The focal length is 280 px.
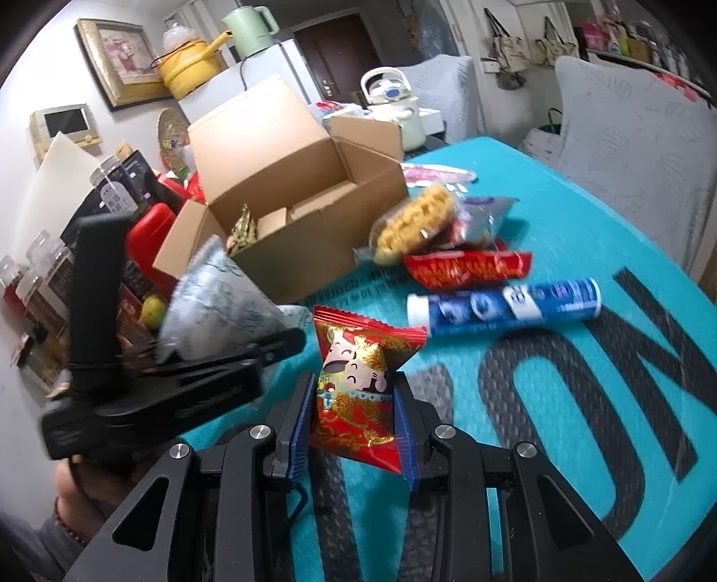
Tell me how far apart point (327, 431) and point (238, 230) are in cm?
29.7

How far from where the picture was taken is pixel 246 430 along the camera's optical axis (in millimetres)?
75

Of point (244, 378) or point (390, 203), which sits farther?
point (390, 203)

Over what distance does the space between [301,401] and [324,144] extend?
42.3 cm

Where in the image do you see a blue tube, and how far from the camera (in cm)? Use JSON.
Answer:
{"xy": [507, 309], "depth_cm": 16.1}

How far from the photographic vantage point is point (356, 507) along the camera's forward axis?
0.134 meters

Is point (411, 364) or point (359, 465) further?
point (411, 364)

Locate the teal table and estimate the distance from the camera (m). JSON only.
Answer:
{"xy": [583, 224], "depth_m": 0.203}

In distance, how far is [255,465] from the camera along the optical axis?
61 mm

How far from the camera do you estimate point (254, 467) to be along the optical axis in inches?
2.37

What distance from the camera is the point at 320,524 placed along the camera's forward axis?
13.2cm

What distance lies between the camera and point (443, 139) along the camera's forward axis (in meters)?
0.570

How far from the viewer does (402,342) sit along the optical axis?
10.9 centimetres

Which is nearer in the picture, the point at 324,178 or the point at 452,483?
the point at 452,483

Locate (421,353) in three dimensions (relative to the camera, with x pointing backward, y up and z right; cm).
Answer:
(-19.4, -3.5, 4.9)

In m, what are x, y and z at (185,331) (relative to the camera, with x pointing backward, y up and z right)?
(-0.133, -0.015, -0.093)

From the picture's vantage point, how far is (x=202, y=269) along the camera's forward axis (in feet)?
0.484

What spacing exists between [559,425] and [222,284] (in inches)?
8.69

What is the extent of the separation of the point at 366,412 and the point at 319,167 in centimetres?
42.3

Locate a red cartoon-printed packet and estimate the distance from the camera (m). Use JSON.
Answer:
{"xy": [359, 390], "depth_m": 0.100}
